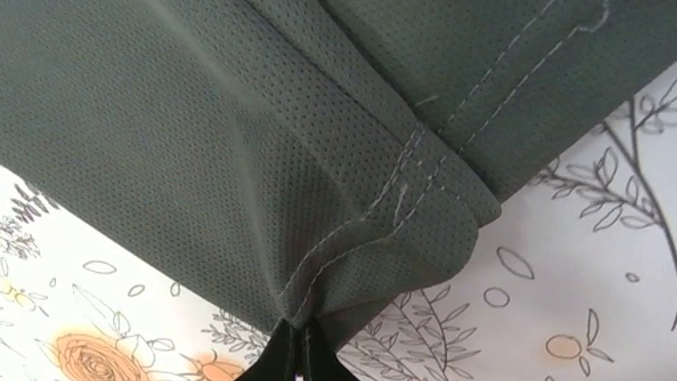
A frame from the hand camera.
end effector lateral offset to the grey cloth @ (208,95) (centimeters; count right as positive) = -2
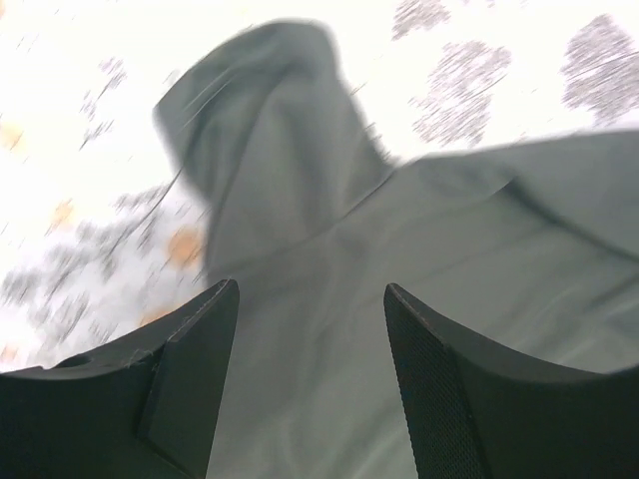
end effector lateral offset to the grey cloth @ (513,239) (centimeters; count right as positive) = 13
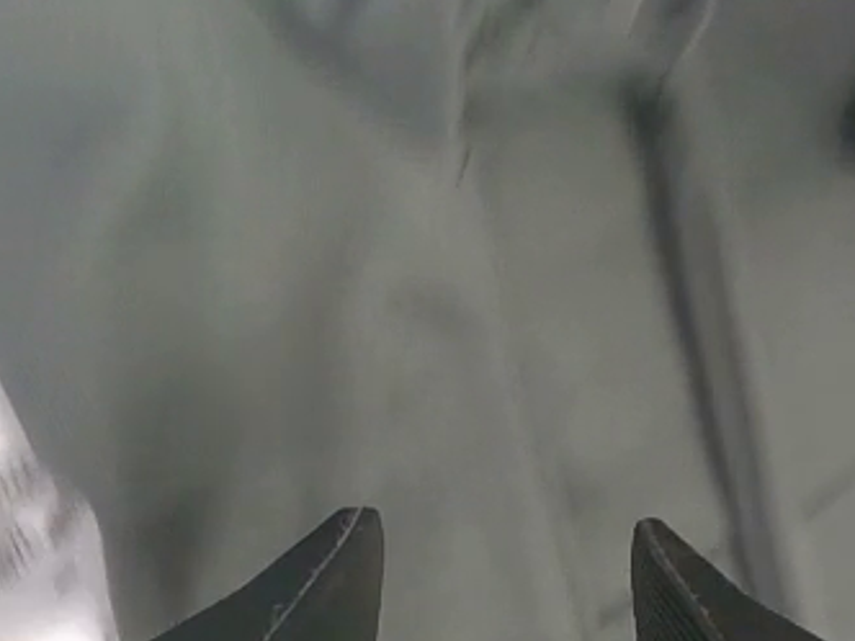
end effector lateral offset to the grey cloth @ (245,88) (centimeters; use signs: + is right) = -4
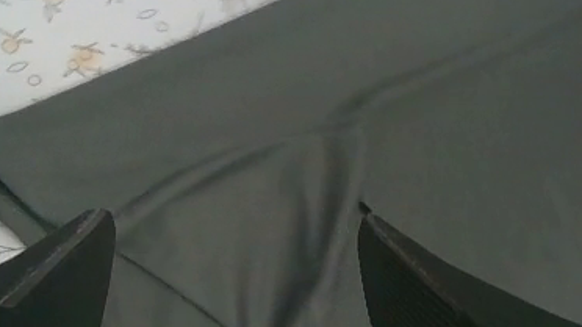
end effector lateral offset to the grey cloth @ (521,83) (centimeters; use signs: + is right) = 20
